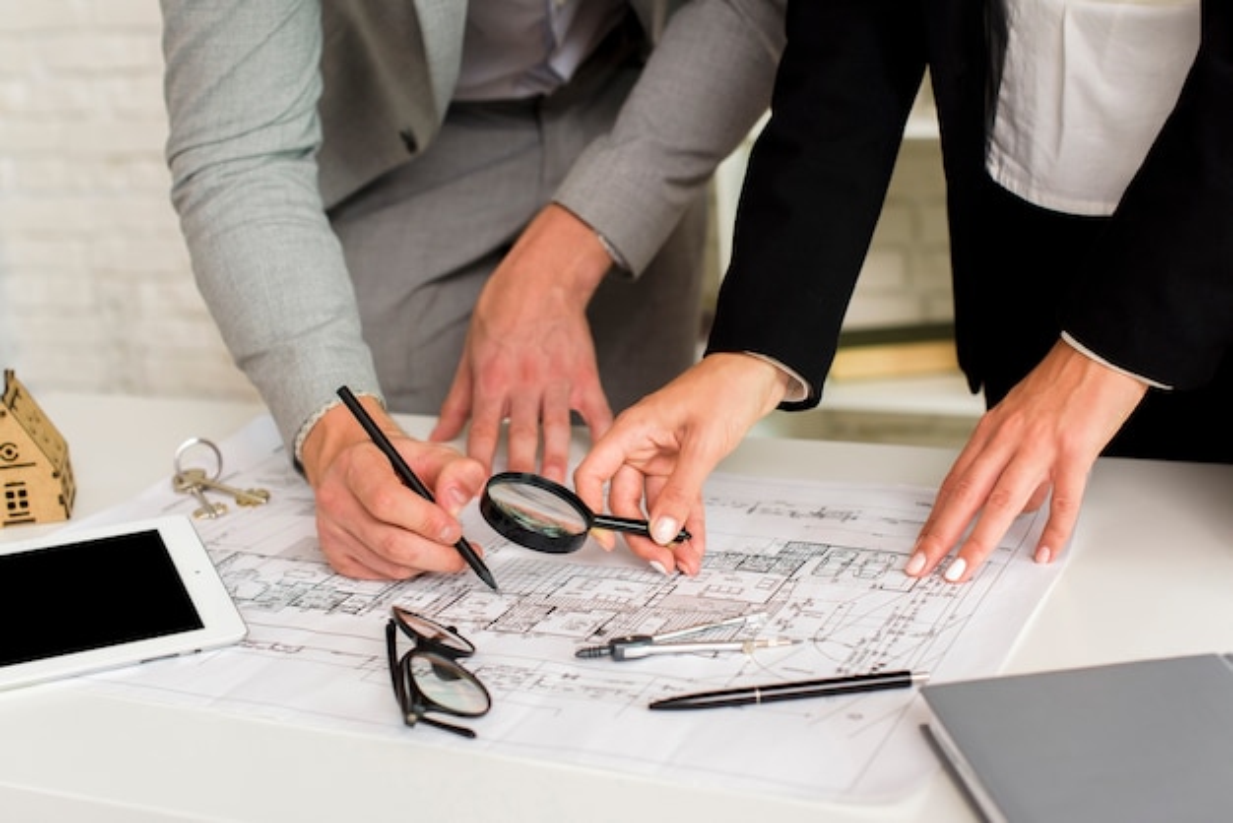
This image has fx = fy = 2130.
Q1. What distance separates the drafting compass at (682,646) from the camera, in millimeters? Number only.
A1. 1086

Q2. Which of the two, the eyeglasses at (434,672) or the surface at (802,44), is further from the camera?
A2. surface at (802,44)

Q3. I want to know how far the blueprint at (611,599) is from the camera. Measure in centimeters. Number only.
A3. 116.6

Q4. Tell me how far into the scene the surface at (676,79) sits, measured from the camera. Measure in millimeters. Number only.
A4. 1552

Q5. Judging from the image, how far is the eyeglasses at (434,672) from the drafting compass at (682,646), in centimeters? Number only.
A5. 12.8

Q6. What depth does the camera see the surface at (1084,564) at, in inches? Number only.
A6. 46.8

